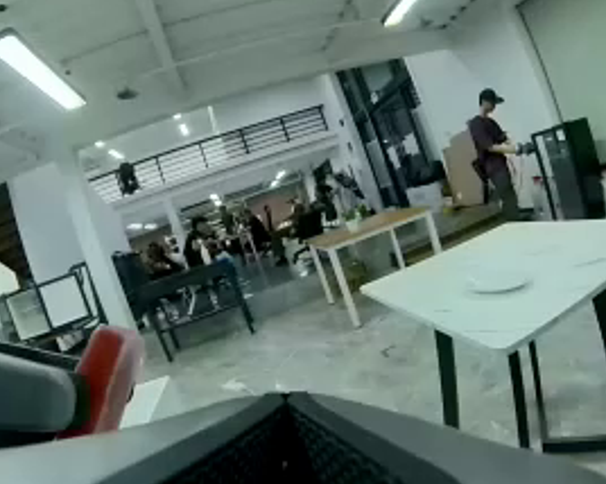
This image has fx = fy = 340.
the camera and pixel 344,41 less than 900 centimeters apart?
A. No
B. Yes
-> B.
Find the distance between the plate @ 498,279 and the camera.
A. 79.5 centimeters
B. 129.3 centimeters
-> A.
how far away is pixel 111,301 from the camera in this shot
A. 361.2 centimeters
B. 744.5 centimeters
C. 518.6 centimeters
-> A.
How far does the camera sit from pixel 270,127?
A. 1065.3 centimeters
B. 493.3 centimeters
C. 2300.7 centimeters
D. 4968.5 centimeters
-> B.
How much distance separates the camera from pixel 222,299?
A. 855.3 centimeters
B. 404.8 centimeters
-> B.
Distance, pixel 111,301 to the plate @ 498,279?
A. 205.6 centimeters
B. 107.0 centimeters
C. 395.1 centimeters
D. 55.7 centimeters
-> C.
